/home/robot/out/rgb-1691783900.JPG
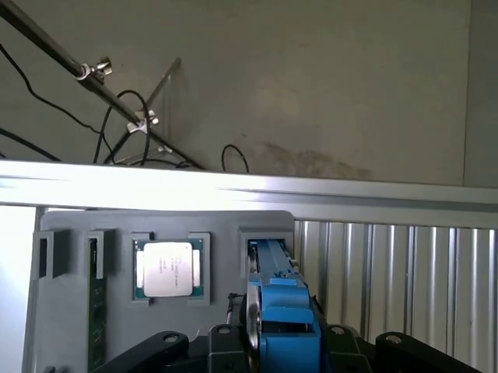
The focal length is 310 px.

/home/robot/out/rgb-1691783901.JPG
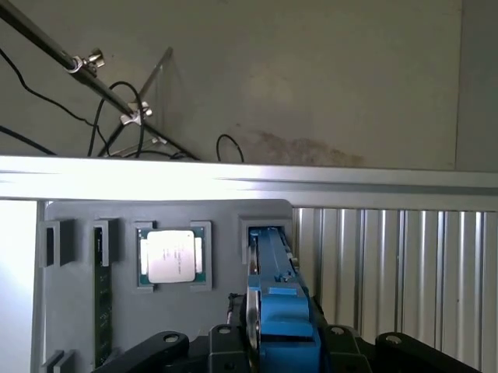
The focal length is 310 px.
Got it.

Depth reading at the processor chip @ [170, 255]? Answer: 0.246 metres.
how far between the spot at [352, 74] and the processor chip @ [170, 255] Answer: 1.132 metres.
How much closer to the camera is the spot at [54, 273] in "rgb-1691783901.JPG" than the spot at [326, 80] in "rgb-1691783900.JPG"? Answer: 0.898 metres.
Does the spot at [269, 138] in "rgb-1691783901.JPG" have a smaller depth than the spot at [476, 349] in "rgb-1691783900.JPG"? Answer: No.
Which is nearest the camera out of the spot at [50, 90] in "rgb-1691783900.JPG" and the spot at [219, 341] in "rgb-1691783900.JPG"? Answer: The spot at [219, 341] in "rgb-1691783900.JPG".
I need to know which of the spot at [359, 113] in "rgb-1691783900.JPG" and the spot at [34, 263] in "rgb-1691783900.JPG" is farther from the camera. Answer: The spot at [359, 113] in "rgb-1691783900.JPG".
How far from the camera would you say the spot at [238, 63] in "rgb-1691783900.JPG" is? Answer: 1.126 metres.
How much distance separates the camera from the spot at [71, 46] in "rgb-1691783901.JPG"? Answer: 1.072 metres.
